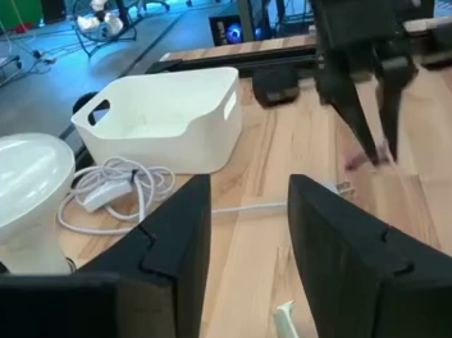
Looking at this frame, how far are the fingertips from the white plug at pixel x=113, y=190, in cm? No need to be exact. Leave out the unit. 37
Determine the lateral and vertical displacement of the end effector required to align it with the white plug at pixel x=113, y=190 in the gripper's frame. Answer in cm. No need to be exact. left 12 and down 17
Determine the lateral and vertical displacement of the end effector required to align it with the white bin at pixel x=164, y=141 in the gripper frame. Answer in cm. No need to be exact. left 7 and down 13
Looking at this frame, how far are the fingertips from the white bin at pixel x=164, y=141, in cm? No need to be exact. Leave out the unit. 37
